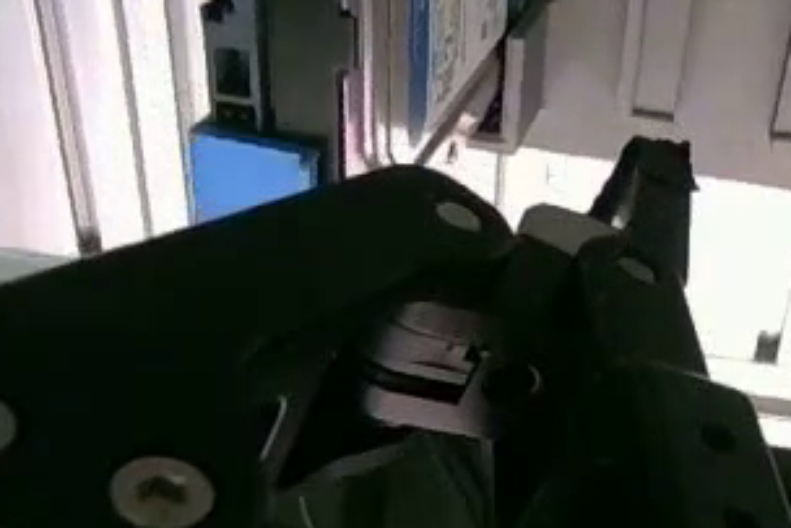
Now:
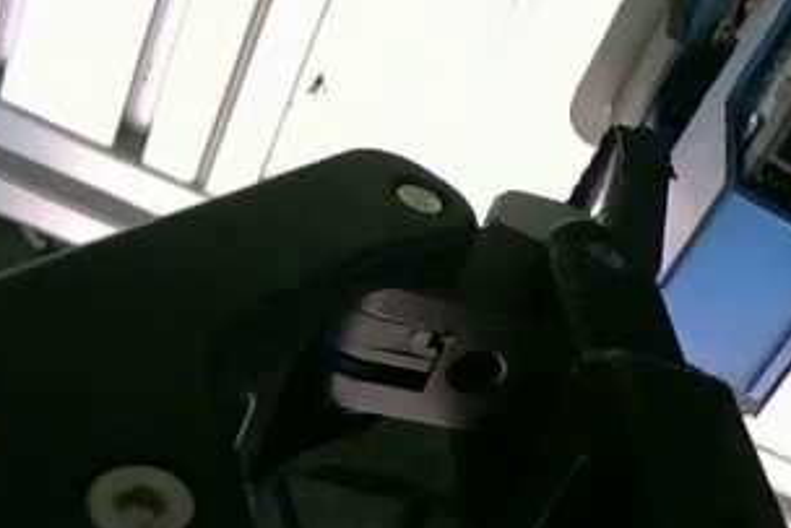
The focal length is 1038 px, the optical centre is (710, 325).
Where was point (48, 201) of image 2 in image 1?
hidden
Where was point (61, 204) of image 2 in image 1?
hidden
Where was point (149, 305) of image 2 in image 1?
on the gripper
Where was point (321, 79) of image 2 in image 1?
hidden
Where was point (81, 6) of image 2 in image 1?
[10, 153]
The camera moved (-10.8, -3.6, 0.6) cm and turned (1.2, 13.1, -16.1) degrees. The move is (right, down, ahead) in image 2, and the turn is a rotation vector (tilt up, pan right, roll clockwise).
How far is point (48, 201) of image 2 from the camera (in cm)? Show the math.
In image 1: hidden, so can't triangulate
Depth by eye: about 30.0 cm
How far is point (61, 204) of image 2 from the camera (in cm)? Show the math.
In image 1: hidden, so can't triangulate
Depth by eye: about 30.1 cm
